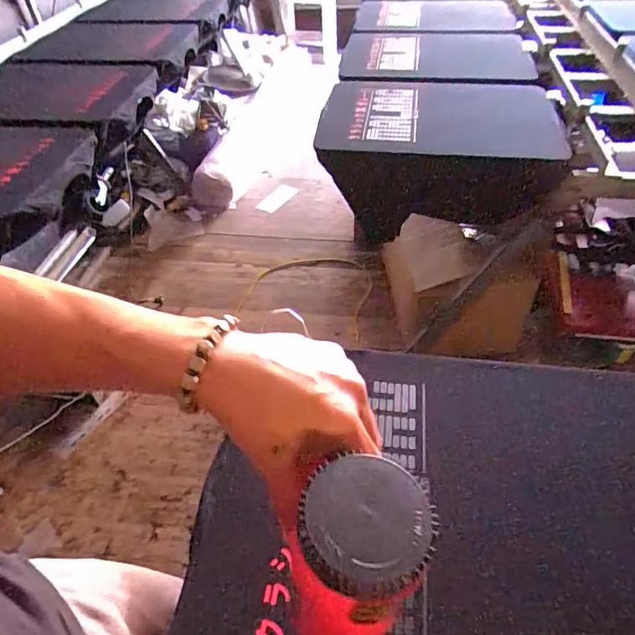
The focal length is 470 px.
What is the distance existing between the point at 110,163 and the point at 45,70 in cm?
75.6

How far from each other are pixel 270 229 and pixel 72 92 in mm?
992

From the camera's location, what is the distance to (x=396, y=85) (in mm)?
1278

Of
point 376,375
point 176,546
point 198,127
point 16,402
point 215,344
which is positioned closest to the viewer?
point 215,344

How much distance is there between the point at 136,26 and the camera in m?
1.75

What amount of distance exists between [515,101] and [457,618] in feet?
3.88

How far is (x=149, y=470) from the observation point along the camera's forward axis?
56.52 inches

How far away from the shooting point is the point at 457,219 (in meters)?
1.31

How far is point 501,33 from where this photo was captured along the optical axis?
150.3 centimetres

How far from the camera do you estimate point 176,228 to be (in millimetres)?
2375

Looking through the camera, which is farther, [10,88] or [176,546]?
[10,88]

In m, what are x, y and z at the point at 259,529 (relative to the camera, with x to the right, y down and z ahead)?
(-0.061, 0.223, 0.500)

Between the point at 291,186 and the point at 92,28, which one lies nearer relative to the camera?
the point at 92,28

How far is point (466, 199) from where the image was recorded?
1.24 metres

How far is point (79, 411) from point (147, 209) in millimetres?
1203

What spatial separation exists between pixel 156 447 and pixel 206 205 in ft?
4.08

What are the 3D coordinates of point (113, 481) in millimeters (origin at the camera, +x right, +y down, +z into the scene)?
(-605, 485, 1406)

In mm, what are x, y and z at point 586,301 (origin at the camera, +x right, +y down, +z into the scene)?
(838, -51, 1477)

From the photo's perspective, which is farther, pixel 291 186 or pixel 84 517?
pixel 291 186

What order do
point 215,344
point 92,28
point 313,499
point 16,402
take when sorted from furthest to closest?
point 92,28 > point 16,402 > point 215,344 > point 313,499

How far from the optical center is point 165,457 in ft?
4.83

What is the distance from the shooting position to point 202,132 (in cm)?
235.2

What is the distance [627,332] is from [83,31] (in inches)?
85.23
